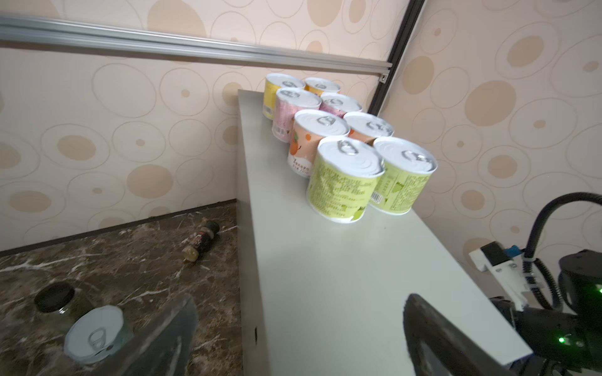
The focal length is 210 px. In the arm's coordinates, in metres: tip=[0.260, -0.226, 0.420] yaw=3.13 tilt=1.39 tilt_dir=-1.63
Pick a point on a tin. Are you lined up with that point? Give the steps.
Tin: pixel (410, 165)
Spot straight below the gripper: (274, 361)
Error right in the image ≈ 0.134 m
Error up in the image ≈ 0.160 m
Image right, in the arm's axes = (cos(yaw), sin(yaw)) = (cos(3.13), sin(3.13)) = (-1.000, 0.012)
Image up, in the arm's axes = (-sin(yaw), cos(yaw)) = (-0.012, -1.000)
Move = error right · image right + error up · image up = 0.134 · (-1.000, 0.012) + 0.160 · (-0.012, -1.000) = (-0.136, -0.158) m
Target = tip + move = (0.260, -0.226) + (-0.136, -0.158) = (0.124, -0.384) m
Distance to move = √((-0.136)² + (-0.158)²) = 0.208 m
Lined up (within 0.02 m)? 0.208 ≥ 0.02, so no
